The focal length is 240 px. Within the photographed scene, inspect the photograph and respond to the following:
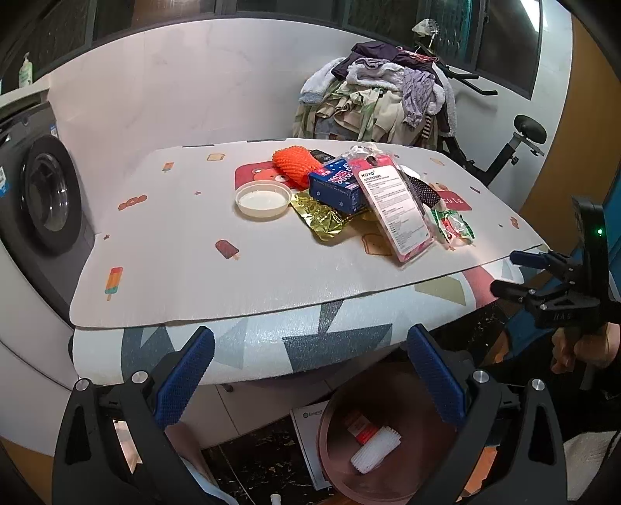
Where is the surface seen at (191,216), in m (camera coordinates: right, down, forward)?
(-0.180, -0.064, 0.331)

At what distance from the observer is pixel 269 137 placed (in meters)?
1.193

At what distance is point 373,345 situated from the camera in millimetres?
234

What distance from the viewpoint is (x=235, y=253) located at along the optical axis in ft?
0.948

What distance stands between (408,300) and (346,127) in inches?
34.71

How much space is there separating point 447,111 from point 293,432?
4.562 feet

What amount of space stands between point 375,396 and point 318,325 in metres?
0.336

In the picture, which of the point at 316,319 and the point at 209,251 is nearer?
the point at 316,319

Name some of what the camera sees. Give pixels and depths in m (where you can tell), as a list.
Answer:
- brown bin (346, 472)
- white lid (263, 199): 0.374 m
- table (163, 272): 0.254 m
- red cigarette box (359, 427): 0.465 m
- pink-edged flat package (394, 208): 0.317 m
- washing machine (39, 202)

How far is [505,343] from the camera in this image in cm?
73.6

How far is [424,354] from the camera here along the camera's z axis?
8.9cm

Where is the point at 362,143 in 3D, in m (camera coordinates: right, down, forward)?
(0.159, -0.339, 0.642)

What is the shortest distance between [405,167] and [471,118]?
54.62 inches

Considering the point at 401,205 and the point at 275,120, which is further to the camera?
the point at 275,120

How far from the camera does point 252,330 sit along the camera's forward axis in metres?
0.225

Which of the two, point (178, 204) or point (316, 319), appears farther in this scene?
point (178, 204)

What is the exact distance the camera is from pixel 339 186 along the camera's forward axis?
1.010 feet

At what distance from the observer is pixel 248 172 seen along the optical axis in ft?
1.456
